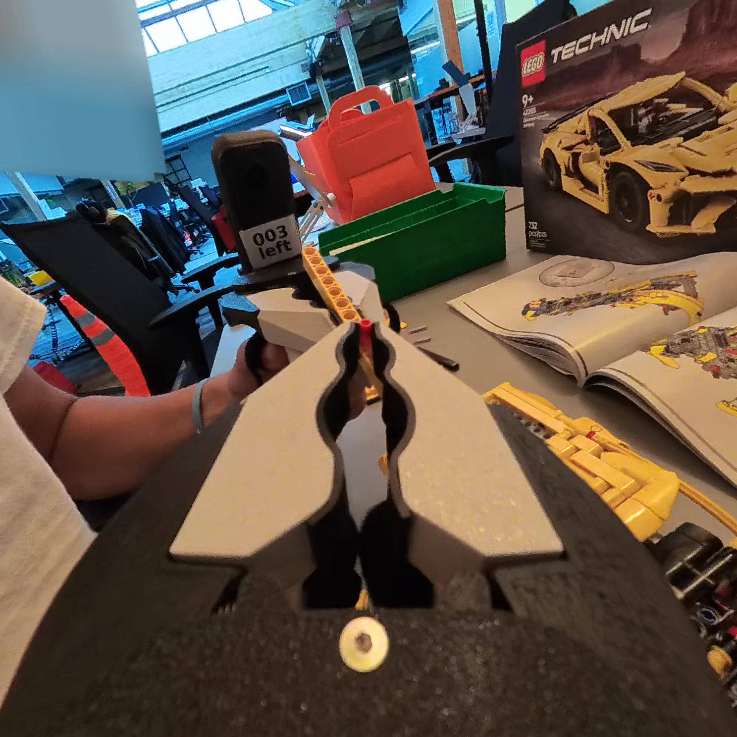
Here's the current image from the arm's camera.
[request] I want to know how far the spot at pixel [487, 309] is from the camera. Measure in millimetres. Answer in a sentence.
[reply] From where the picture was taken, the spot at pixel [487, 309] is about 500 millimetres away.
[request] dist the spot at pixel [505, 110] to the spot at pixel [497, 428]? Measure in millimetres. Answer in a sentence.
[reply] The segment joining the spot at pixel [505, 110] and the spot at pixel [497, 428] has a length of 1596 millimetres.
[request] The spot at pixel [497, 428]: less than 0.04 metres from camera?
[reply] No
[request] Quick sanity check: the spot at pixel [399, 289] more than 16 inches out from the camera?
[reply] Yes
